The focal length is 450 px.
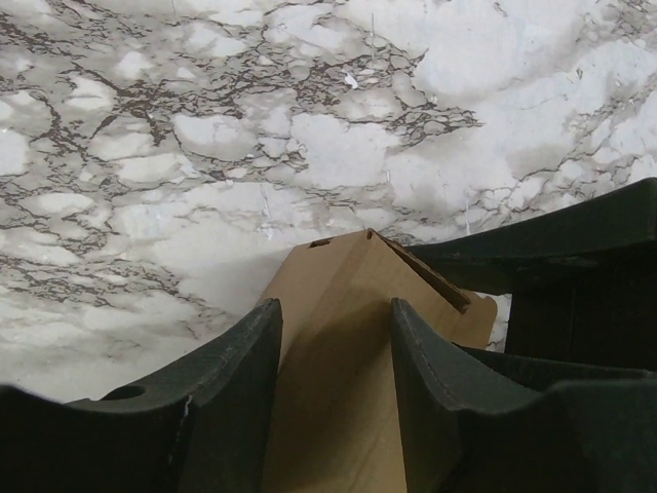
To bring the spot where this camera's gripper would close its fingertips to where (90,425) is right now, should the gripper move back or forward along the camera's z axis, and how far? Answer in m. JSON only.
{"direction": "back", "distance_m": 0.104}

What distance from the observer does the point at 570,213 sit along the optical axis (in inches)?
5.77

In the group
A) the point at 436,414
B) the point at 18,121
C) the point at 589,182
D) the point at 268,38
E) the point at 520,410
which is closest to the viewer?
the point at 520,410

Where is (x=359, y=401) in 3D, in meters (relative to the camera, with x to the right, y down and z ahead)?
(0.011, 0.051, 0.146)

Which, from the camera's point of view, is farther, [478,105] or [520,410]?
[478,105]

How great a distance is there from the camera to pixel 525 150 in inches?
11.54

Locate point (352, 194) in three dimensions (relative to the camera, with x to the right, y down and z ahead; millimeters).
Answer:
(14, -29, 250)

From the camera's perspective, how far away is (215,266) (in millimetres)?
223

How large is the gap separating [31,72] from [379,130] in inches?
6.65

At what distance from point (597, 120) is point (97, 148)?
0.33 m

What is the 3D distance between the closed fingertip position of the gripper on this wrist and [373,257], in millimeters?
21

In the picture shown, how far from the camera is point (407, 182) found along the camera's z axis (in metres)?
0.26

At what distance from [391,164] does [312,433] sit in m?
0.17

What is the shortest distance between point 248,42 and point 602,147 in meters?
0.26

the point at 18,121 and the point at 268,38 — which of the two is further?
the point at 268,38

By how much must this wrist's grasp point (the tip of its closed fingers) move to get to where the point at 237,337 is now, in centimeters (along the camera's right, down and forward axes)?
(-2.4, 0.1, -4.1)

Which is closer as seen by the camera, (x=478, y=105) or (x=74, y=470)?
(x=74, y=470)

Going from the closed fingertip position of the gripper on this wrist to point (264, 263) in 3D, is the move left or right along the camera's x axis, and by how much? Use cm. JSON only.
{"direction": "left", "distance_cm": 3.5}

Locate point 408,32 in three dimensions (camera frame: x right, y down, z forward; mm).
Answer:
(48, -130, 267)

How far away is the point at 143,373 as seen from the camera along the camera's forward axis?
0.21 meters

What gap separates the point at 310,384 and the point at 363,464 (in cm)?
3.3

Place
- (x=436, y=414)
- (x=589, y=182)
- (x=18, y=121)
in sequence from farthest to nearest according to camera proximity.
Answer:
(x=589, y=182), (x=18, y=121), (x=436, y=414)

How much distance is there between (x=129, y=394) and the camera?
74 millimetres

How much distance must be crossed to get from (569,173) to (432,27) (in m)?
0.14

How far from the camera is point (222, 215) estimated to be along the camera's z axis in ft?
0.74

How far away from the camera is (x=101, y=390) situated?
0.20 meters

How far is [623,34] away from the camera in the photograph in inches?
13.10
